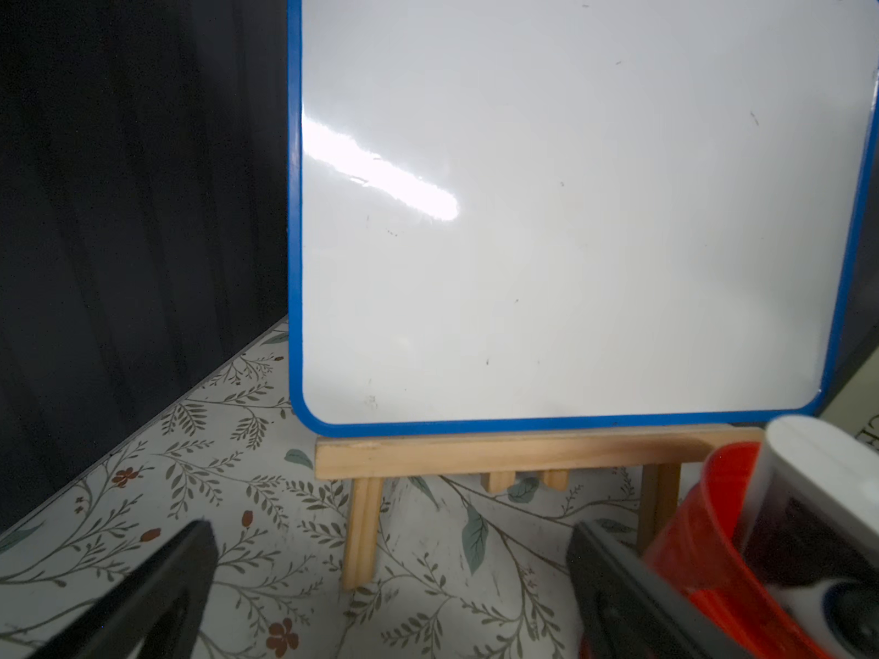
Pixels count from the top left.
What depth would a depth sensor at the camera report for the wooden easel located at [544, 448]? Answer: 16.9 centimeters.
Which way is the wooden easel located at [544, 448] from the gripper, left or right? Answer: Right.
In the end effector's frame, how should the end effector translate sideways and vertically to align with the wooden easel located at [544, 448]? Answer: Right 7.1 centimeters and down 3.4 centimeters.
